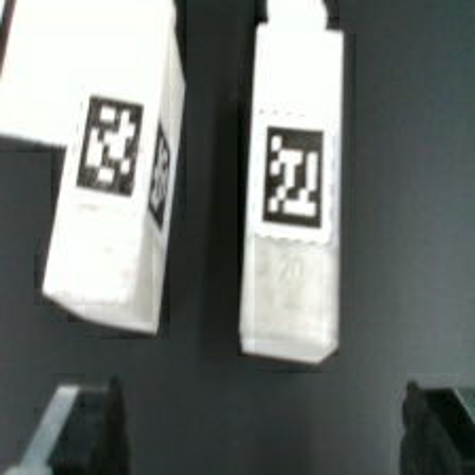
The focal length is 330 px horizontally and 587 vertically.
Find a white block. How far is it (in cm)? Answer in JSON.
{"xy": [291, 278], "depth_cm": 10.4}
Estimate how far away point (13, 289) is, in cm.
13.9
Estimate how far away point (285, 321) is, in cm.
10.2
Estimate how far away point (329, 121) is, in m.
0.111
